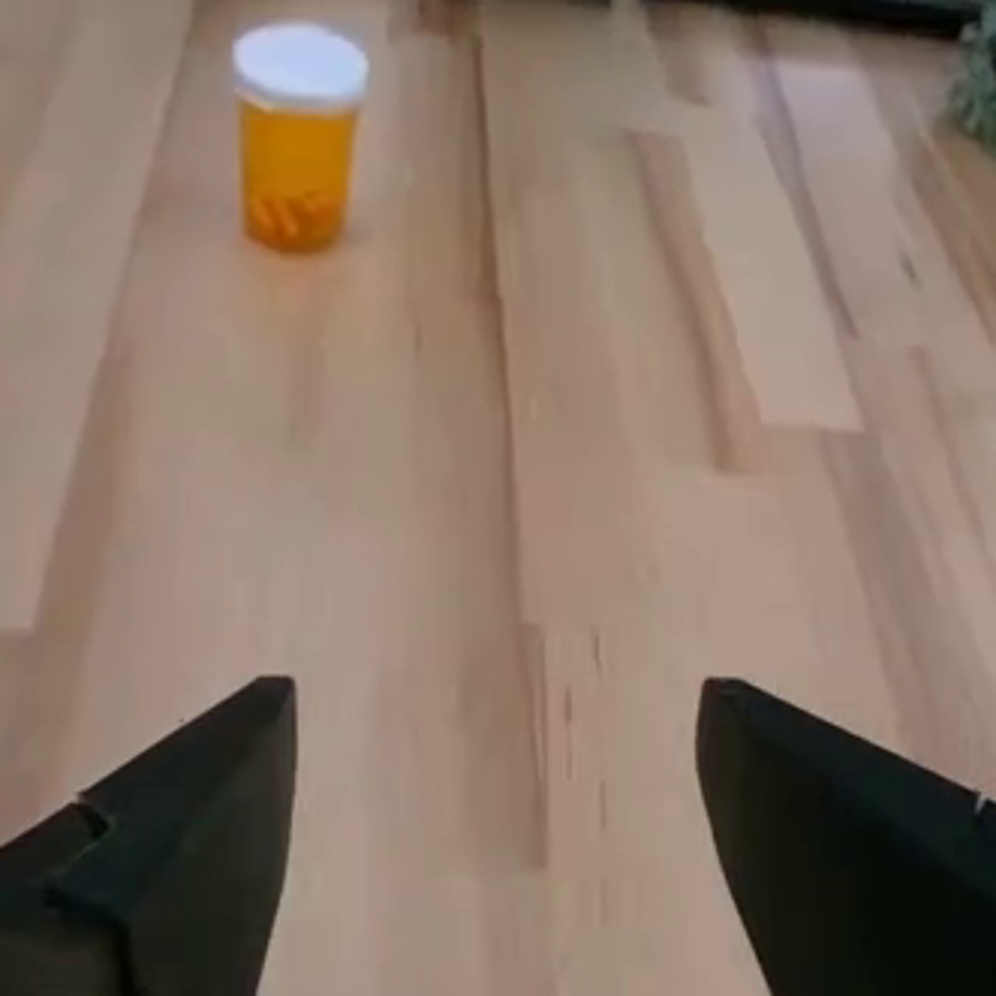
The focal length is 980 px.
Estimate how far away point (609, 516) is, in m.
0.32
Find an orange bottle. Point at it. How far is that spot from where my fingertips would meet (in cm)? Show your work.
Where the fingertips would meet: at (518, 714), depth ≈ 10.9 cm
Orange bottle: at (299, 136), depth ≈ 32.7 cm
Ahead = object depth − fingertip depth = 32.7 − 10.9 = 21.8 cm
Right of the fingertips ≈ -5.2 cm
Down from the fingertips ≈ -15.7 cm
Total distance = √(ahead² + right² + down²) = √(21.8² + (-5.2)² + (-15.7)²) = 27.4 cm
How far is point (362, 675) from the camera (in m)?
0.27
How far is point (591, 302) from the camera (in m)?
0.38
